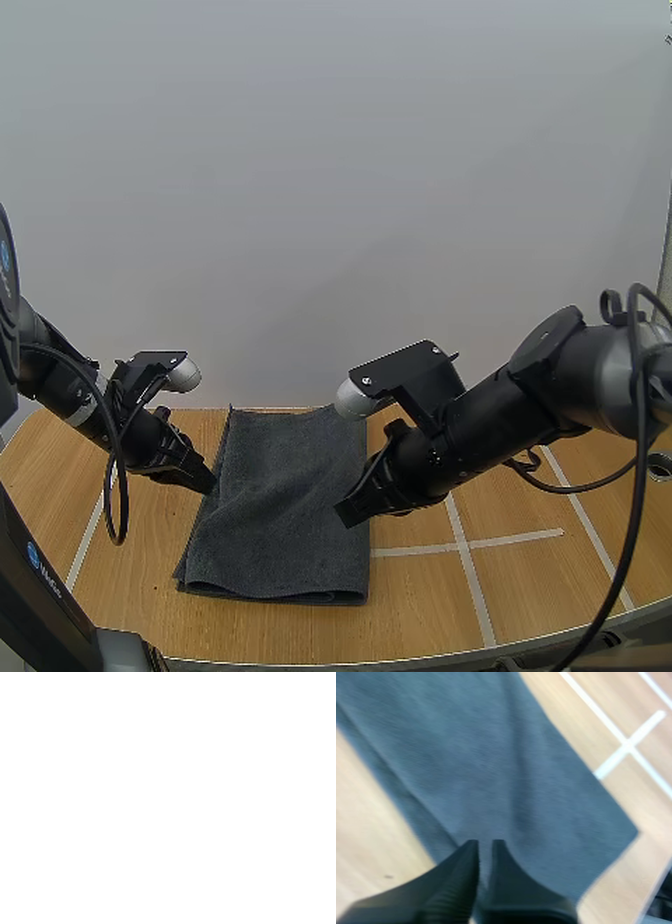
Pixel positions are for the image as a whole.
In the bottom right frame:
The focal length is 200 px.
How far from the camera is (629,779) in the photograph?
30.0 centimetres

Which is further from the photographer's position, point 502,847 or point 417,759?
point 417,759

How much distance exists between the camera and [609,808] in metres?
0.263

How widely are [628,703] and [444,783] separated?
1.130 ft

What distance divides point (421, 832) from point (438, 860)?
2.9 centimetres

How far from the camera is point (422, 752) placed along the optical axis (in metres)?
0.203

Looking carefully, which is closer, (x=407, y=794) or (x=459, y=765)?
(x=407, y=794)

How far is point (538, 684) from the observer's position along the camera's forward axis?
0.943 feet

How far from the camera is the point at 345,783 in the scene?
6.86 inches

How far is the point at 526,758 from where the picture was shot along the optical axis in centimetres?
23.9

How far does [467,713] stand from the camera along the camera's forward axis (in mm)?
233

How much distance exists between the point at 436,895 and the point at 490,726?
8.36 inches

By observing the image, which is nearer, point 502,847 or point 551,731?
point 502,847

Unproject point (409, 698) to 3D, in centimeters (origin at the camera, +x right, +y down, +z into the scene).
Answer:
(-10.2, -10.3, 21.2)

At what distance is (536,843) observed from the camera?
8.43 inches

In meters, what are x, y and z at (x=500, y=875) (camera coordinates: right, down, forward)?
(-0.002, 0.029, 0.074)

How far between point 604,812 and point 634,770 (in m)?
0.106
